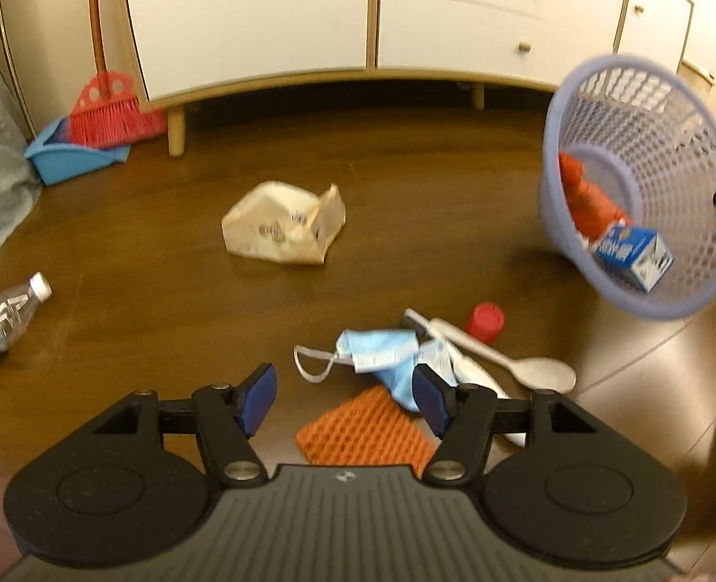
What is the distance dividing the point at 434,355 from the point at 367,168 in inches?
13.18

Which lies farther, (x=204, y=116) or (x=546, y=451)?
(x=204, y=116)

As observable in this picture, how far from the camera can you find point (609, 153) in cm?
30.2

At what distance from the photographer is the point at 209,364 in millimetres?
304

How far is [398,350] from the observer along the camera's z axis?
0.889 feet

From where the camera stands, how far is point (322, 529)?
46 millimetres

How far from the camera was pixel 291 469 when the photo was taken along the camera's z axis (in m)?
0.06

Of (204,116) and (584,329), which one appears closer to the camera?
(584,329)

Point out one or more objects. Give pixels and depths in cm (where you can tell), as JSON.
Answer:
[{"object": "blue face mask", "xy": [378, 356], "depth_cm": 27.0}, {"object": "orange net", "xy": [366, 433]}]

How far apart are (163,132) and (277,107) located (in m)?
0.25

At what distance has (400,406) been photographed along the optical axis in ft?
0.87

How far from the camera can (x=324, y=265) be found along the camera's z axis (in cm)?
38.6

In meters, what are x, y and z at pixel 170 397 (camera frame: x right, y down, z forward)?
(-0.172, 0.099, 0.279)

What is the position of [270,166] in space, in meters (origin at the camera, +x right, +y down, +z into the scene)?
(-0.137, -0.198, 0.518)

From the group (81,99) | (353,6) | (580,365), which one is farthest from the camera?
(81,99)

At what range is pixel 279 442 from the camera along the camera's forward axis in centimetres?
26.2

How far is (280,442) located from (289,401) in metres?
0.04

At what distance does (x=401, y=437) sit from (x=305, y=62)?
53.2 cm
